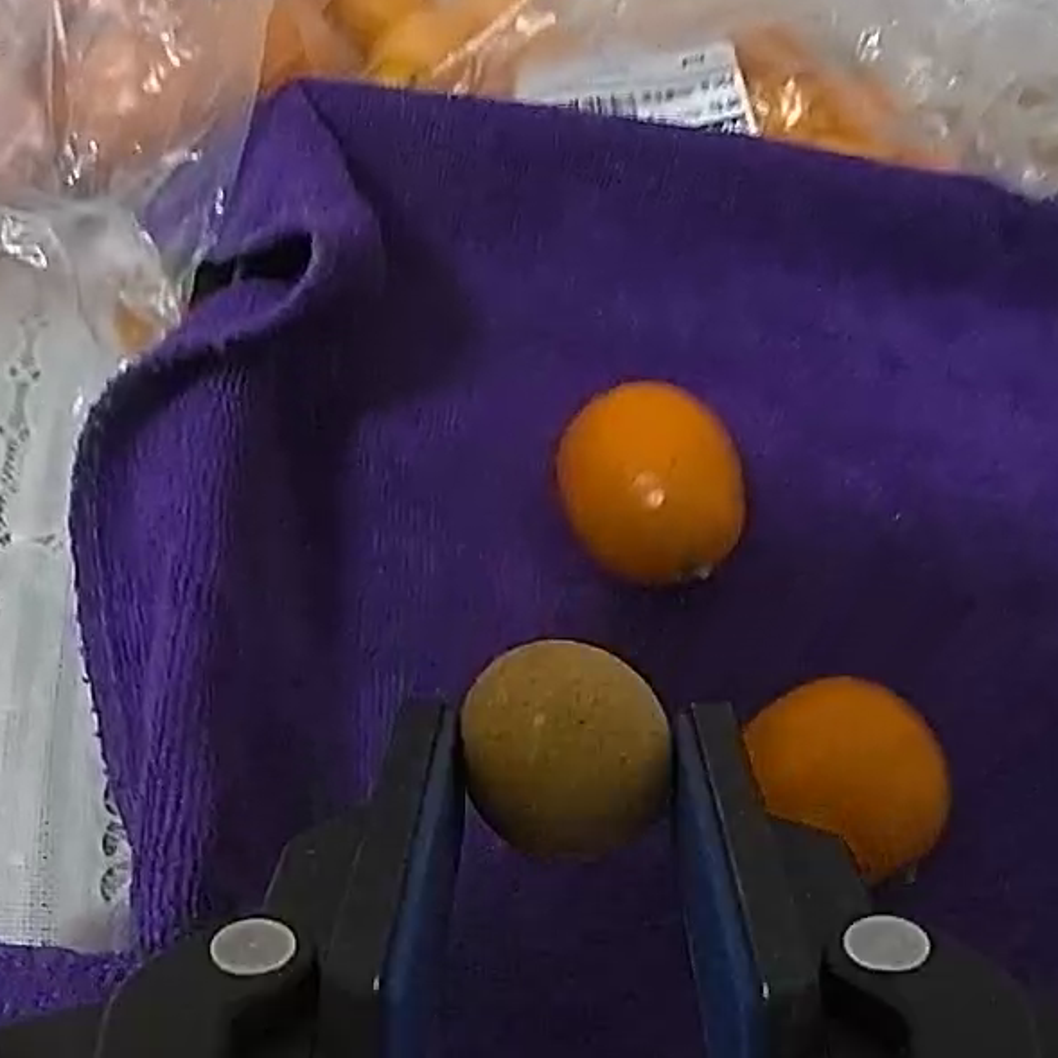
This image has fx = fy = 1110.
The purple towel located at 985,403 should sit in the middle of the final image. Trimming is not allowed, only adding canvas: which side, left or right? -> right
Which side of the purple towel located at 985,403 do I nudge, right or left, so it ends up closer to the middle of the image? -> right
